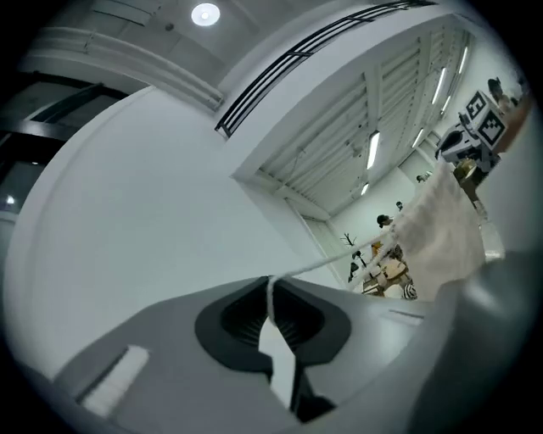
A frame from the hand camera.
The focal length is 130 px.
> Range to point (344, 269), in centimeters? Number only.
277.9
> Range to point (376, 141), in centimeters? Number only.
154.3
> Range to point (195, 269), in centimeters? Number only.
42.7
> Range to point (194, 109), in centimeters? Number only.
180.4
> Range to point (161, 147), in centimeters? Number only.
66.7
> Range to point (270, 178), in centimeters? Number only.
164.7
